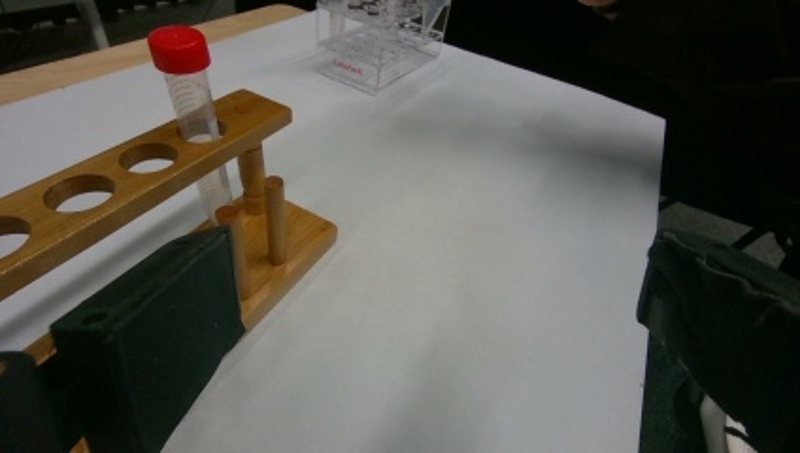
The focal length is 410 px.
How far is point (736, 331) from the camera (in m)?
0.065
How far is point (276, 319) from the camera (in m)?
0.225
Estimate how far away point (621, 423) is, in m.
0.207
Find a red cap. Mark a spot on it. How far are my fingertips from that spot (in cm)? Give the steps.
Where the fingertips would meet: at (434, 254), depth ≈ 11.4 cm
Red cap: at (176, 42), depth ≈ 15.6 cm
Ahead = object depth - fingertip depth = 15.6 - 11.4 = 4.2 cm
Right of the fingertips ≈ -9.5 cm
Down from the fingertips ≈ -7.8 cm
Distance = √(ahead² + right² + down²) = √(4.2² + (-9.5)² + (-7.8)²) = 13.0 cm
